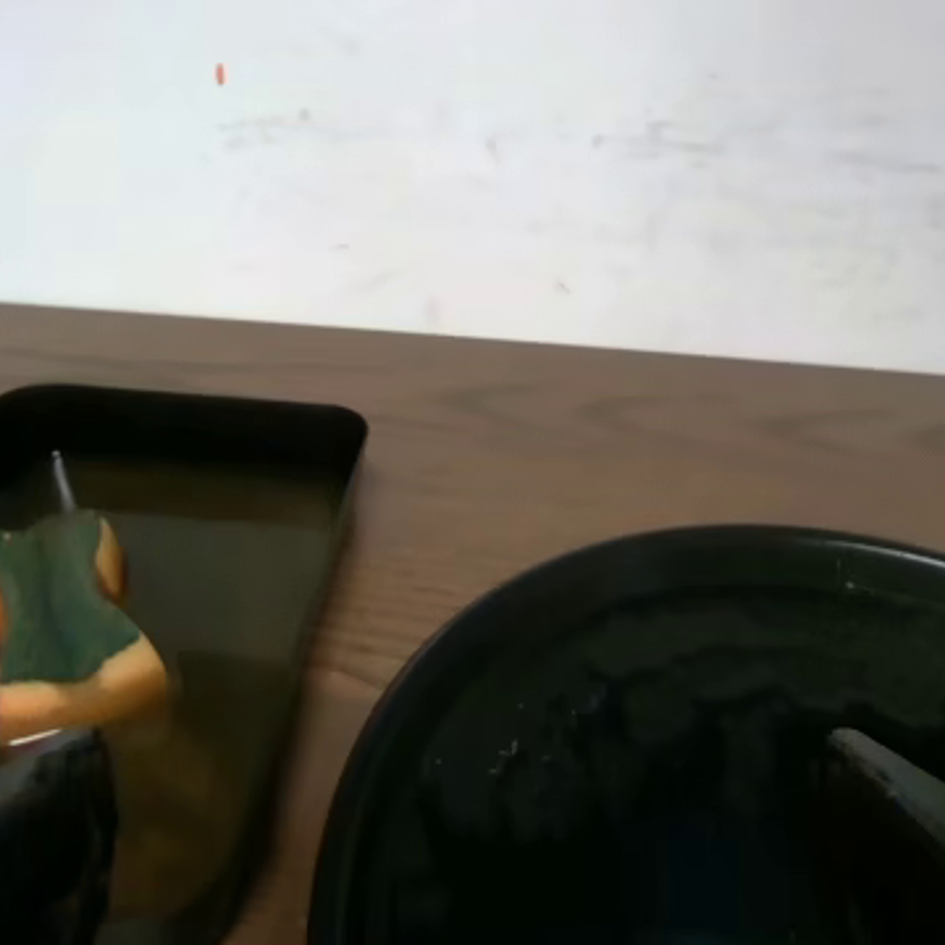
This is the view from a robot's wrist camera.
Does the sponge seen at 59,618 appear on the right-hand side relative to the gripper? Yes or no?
No

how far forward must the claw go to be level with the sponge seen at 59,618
18.1 centimeters

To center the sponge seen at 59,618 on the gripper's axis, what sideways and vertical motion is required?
Left: 14.5 centimeters, down: 10.9 centimeters

